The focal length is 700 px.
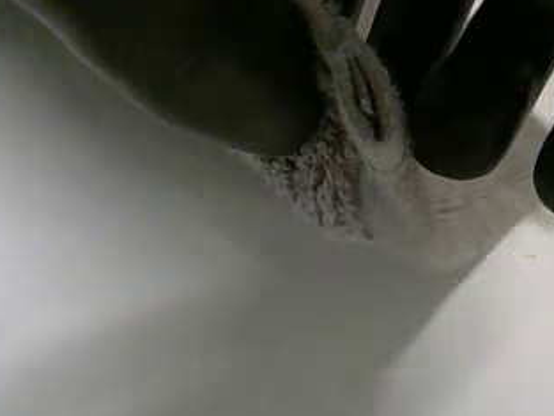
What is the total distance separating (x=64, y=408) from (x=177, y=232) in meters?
0.073

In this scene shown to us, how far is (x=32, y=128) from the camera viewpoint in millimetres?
245

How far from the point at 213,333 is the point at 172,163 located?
69 mm

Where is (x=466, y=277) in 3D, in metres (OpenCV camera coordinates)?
(0.083, 0.030, 0.299)

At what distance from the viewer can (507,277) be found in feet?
1.023

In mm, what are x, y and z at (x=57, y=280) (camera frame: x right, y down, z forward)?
(-64, 22, 216)

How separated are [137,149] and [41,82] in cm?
4.0

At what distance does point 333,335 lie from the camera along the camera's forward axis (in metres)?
0.248

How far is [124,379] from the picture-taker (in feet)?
0.676

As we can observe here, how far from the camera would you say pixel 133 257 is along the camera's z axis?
9.15 inches

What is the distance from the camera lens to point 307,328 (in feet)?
0.802

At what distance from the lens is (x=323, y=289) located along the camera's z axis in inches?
10.19

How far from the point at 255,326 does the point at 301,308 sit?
0.021 m

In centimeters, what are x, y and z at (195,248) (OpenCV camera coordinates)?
(-2.7, 1.4, 24.5)

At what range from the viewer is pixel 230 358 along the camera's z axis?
22.5 cm

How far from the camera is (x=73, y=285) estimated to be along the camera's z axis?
218mm

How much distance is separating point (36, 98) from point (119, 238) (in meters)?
0.060
